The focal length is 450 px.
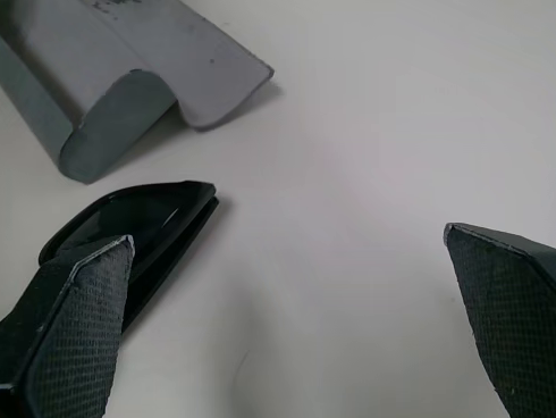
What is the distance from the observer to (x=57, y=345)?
0.198 feet

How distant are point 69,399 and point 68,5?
0.224 m

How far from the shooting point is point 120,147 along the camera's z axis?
0.667 feet

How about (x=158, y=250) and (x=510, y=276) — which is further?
(x=158, y=250)

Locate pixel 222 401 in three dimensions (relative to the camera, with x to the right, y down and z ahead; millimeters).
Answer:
(-18, 64, 147)

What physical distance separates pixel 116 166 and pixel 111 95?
0.039 m

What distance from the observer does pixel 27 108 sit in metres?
0.192

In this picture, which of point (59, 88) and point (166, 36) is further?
point (166, 36)

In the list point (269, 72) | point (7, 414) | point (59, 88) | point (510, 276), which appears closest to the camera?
point (7, 414)

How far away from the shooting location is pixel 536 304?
73 mm

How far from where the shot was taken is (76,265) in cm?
7.1

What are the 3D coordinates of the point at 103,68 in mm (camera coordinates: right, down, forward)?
(-78, -63, 198)

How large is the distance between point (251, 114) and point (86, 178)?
0.301 feet

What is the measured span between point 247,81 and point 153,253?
0.122m

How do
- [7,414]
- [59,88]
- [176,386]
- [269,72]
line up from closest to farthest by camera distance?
[7,414] < [176,386] < [59,88] < [269,72]

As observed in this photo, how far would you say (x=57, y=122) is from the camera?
0.181m

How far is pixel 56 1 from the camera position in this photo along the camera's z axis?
0.226m

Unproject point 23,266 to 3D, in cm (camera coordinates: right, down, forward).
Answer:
(-9.9, 2.2, 16.8)

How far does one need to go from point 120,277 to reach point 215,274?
0.089 m

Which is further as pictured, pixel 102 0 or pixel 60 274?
pixel 102 0

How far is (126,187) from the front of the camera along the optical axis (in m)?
0.197

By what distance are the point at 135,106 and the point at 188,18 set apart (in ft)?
0.346

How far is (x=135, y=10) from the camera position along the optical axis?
0.922ft
